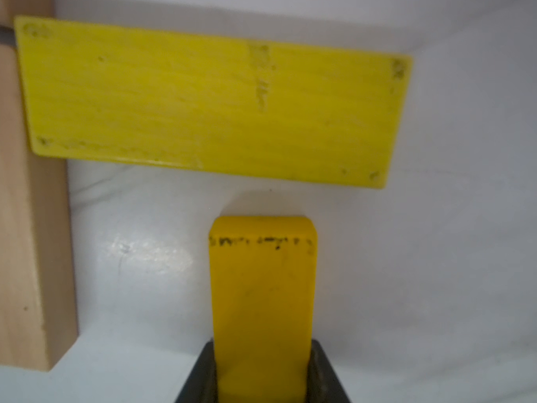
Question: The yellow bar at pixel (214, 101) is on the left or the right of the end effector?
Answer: left

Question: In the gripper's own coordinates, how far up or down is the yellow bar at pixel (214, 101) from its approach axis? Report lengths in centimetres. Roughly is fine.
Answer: 8 up

